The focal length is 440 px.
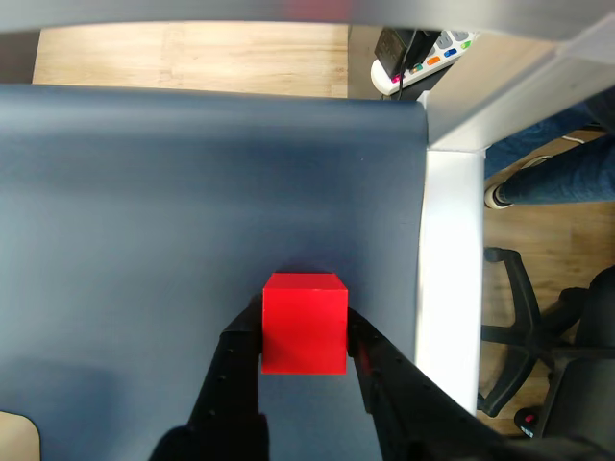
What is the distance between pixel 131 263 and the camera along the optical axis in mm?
189

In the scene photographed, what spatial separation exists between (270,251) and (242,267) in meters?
0.01

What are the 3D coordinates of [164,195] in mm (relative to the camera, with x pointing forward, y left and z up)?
(192, 61, 10)

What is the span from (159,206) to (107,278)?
0.04 m

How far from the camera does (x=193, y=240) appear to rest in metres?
0.19

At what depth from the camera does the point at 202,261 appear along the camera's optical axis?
193 millimetres

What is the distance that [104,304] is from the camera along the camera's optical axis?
0.19 meters

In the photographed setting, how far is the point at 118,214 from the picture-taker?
0.19 metres

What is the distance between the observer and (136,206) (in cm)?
19.1

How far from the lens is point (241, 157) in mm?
196

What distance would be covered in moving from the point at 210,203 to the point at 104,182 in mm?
53

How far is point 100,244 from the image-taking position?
18.8 centimetres

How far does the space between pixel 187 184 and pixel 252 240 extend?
0.127 ft

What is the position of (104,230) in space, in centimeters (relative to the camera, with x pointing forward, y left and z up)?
(18.8, 9.0, -0.6)
